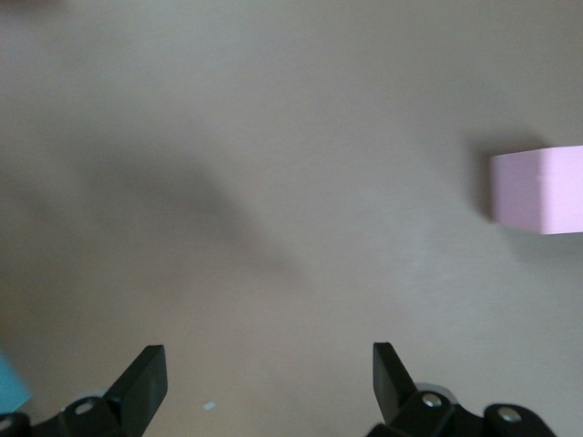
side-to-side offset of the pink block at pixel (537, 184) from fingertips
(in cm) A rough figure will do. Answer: 18 centimetres to the right
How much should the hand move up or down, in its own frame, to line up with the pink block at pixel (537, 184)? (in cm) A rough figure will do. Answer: 7 centimetres up
